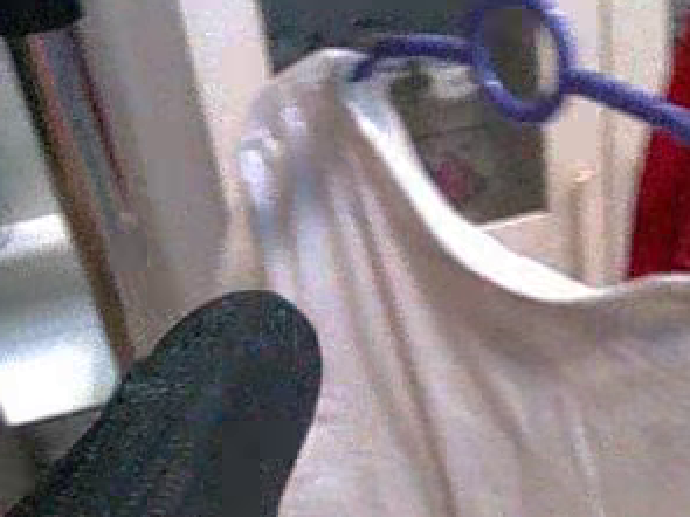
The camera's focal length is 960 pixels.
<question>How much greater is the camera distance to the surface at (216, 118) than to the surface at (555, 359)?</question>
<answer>I'd say 482 millimeters.</answer>
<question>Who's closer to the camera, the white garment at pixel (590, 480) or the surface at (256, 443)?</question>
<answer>It looks like the surface at (256, 443) is nearer.</answer>
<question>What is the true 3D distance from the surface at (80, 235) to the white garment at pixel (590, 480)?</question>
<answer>Looks like 175 millimeters.</answer>
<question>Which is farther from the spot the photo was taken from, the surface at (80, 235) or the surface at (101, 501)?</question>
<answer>The surface at (80, 235).</answer>
